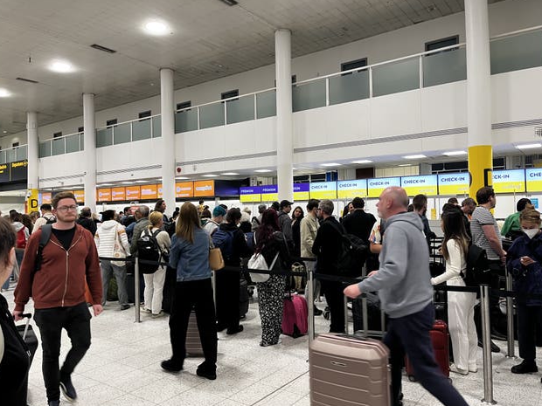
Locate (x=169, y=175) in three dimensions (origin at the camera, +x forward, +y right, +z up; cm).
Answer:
(1618, -384, 105)

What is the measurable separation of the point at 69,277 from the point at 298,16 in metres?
10.9

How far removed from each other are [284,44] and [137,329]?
9844 mm

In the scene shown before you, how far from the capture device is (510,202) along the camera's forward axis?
1093cm

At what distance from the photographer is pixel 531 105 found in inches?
372

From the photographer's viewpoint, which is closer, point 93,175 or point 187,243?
point 187,243

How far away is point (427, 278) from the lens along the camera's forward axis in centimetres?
296

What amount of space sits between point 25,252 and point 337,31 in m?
12.3

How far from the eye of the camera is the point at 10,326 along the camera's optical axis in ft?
4.84

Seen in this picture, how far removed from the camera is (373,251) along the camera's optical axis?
532 centimetres

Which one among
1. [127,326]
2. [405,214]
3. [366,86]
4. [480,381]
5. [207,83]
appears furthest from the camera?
[207,83]

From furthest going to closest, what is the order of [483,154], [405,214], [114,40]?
[114,40], [483,154], [405,214]

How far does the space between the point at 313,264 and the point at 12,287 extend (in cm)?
762

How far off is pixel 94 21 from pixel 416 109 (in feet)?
30.7

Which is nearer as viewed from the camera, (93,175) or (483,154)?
(483,154)

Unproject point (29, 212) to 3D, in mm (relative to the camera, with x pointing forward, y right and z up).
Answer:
(22318, -12596, -501)

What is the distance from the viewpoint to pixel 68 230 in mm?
3478

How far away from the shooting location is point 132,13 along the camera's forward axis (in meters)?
12.0

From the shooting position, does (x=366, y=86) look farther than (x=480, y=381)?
Yes

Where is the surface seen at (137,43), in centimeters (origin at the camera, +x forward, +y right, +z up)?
(1406, -436, 523)

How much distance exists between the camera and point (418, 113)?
10.9 m

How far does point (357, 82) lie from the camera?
11.9 meters

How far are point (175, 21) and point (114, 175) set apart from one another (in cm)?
842
